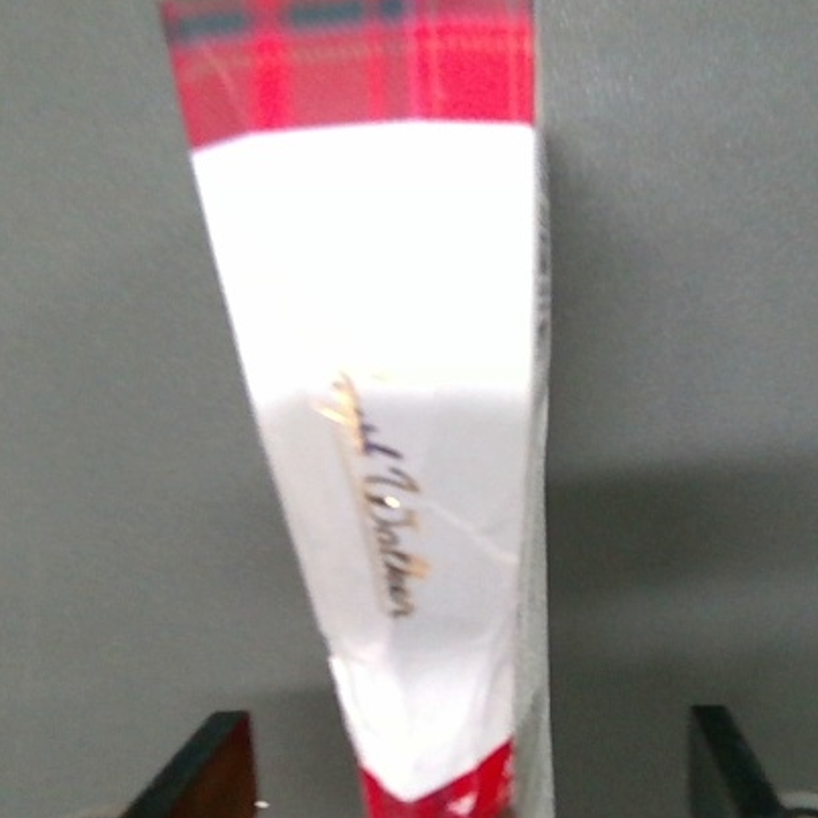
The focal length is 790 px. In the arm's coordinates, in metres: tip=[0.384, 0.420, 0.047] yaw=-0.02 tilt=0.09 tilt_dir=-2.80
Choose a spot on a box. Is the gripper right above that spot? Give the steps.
Box: at (388, 376)
Spot straight below the gripper: (464, 719)
Gap right in the image ~ 0.002 m
Gap up in the image ~ 0.076 m
Image right, in the arm's axes = (cos(yaw), sin(yaw)) = (cos(-0.02), sin(-0.02)) = (1.000, -0.020)
Image up, in the arm's axes = (-sin(yaw), cos(yaw)) = (0.020, 1.000)
Move = gap right * image right + gap up * image up = 0.002 * (1.000, -0.020) + 0.076 * (0.020, 1.000) = (0.004, 0.076) m
New position = tip + move = (0.384, 0.420) + (0.004, 0.076) = (0.388, 0.496) m
Distance to move = sqrt(0.004**2 + 0.076**2) = 0.076 m
Lined up (within 0.02 m)? 0.076 >= 0.02, so no
